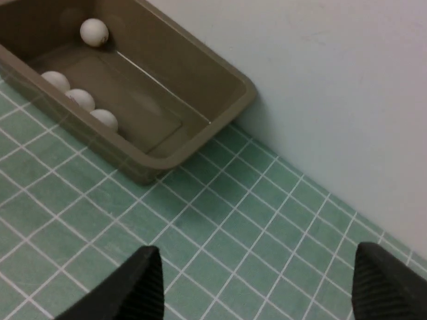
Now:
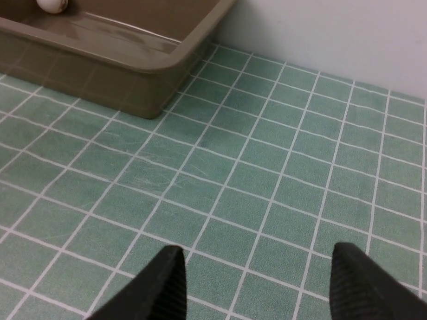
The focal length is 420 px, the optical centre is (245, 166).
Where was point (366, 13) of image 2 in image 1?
[355, 148]
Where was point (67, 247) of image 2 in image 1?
[33, 297]
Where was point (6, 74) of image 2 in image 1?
[31, 102]
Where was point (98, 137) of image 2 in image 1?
[91, 192]
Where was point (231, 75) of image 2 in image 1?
[226, 156]
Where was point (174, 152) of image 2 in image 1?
[150, 225]
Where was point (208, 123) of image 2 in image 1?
[189, 203]
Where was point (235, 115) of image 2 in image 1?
[215, 200]
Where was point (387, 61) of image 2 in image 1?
[361, 189]
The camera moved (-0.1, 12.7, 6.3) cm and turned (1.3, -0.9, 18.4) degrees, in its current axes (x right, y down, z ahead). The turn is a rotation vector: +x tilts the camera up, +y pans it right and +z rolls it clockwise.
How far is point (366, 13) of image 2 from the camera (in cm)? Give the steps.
In image 1: (355, 148)
Lens distortion: small
Without the rotation = (355, 148) rotated by (-1.3, 0.9, -18.4) degrees = (352, 122)
Shift in y = 122 - 13 = 109 px
Pixels from centre = 122 - 166 = -44 px
Depth = (focal length · move down - pixels from centre · move ahead) / shift = (420 · 12.7 - (-44) · 6.3) / 109 = (5334 - (-277.2)) / 109 = 5611.2 / 109 = 51.5 cm
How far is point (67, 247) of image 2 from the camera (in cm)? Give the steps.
In image 1: (33, 297)
Lens distortion: small
Without the rotation = (33, 297) rotated by (-1.3, 0.9, -18.4) degrees = (93, 366)
Shift in y = 366 - 247 = 119 px
Pixels from centre = 366 - 166 = 200 px
Depth = (focal length · move down - pixels from centre · move ahead) / shift = (420 · 12.7 - 200 · 6.3) / 119 = (5334 - 1260) / 119 = 4074 / 119 = 34.2 cm
